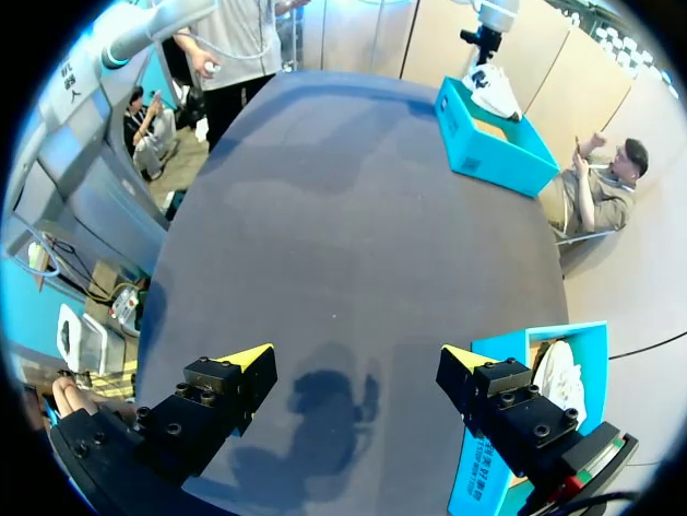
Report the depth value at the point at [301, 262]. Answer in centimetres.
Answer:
39.3cm
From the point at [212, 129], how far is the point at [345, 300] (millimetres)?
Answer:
1138mm
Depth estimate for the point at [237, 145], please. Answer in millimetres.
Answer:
522mm
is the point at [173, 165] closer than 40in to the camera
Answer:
Nope
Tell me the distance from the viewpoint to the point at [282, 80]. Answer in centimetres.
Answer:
71.3cm
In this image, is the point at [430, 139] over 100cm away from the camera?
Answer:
Nope
